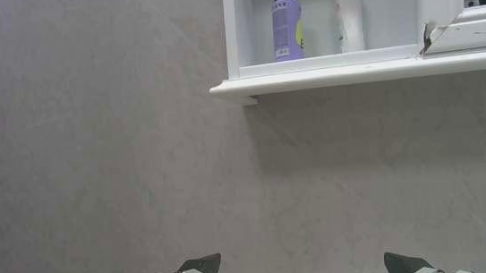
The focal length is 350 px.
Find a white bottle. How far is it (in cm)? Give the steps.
Pixel: (348, 9)
Opposite edges: (337, 8), (361, 5)
Size in pixels = sqrt((361 - 337)^2 + (8 - 5)^2) = 24 px
Real size: about 3.5 cm
Distance = focal length * real size / size in pixels = 350 * 3.5 / 24 = 51.0 cm
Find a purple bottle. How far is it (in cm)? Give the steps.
Pixel: (287, 20)
Opposite edges: (272, 21), (299, 19)
Size in pixels = sqrt((299 - 272)^2 + (21 - 19)^2) = 27 px
Real size: about 3.9 cm
Distance = focal length * real size / size in pixels = 350 * 3.9 / 27 = 50.6 cm
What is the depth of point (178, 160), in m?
0.656
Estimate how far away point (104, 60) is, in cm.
67.3
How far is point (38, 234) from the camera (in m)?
0.753
